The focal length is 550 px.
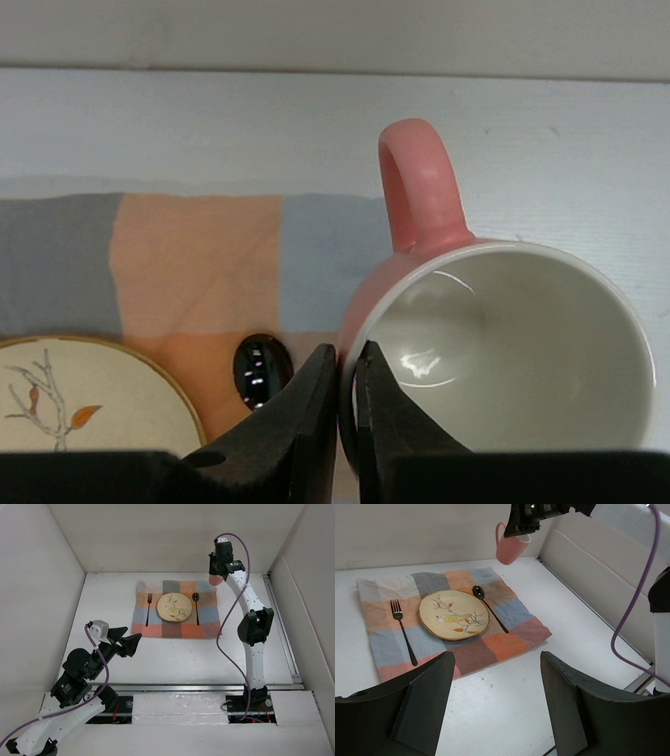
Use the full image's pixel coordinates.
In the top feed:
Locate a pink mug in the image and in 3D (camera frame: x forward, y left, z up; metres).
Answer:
[518,346], at (0.188, -0.065, -0.033)

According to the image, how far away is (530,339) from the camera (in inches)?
7.23

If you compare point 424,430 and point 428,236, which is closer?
point 424,430

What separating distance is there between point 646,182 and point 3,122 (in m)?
0.450

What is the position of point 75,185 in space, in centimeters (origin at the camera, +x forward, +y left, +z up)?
(38.9, 18.0, 4.6)

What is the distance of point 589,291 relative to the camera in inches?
6.31

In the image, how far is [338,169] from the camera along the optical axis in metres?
0.376

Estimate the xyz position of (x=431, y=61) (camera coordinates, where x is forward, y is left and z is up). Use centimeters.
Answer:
(35.9, -6.3, 12.4)

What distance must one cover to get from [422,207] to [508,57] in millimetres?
240

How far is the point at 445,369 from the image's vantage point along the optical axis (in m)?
0.202

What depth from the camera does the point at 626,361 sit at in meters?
0.155

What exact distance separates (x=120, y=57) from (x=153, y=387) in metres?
0.219

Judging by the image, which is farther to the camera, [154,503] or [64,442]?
[64,442]

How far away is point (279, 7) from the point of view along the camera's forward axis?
31.3cm

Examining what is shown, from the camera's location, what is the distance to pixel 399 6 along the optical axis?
0.304 meters

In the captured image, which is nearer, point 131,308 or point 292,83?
point 131,308

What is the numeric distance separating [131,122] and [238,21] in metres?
0.118

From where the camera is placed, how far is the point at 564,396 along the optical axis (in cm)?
16.9
